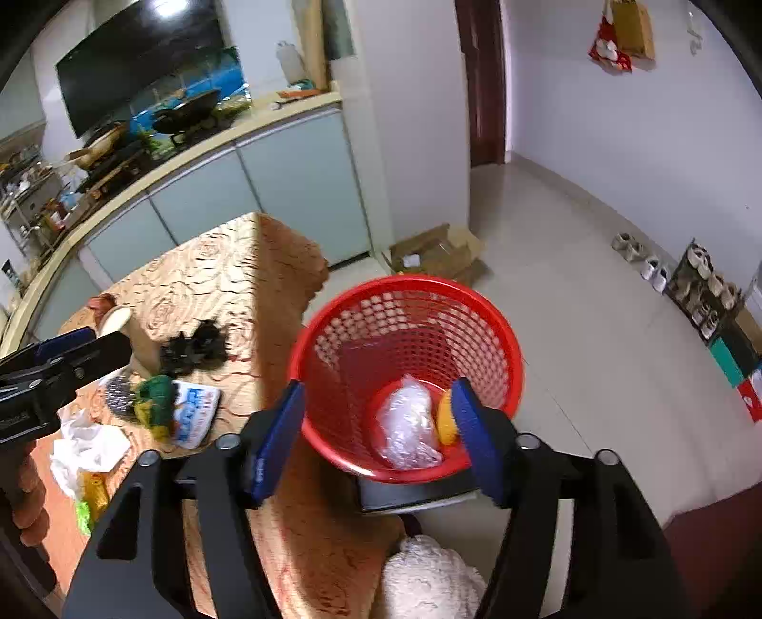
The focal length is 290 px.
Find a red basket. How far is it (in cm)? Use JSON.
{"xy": [432, 329], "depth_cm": 34.5}
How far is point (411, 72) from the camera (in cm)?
59.0
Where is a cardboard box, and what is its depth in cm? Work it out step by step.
Location: (448, 250)
Edges: (397, 243), (478, 257)
Span in pixels = sqrt((478 - 397)**2 + (257 - 243)**2) = 82 px
Physical span ~ 28.8 cm
Distance from the camera = focal length * physical span / span in pixels = 290 * 28.8 / 82 = 101.9 cm
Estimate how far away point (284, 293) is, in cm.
48.3
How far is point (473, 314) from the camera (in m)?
0.286
